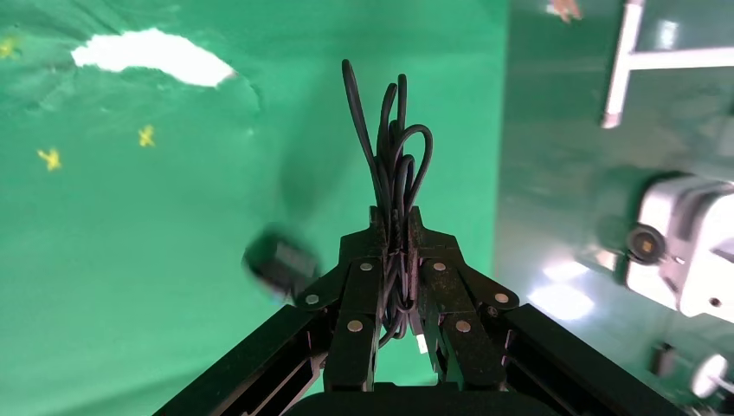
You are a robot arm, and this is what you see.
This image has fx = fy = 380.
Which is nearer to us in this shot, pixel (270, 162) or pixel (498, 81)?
Pixel (270, 162) is the nearer one.
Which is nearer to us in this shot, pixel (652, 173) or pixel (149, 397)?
Pixel (149, 397) is the nearer one.
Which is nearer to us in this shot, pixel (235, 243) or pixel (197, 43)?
Pixel (197, 43) is the nearer one.
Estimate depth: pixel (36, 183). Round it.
Pixel (36, 183) sits about 27 cm away.
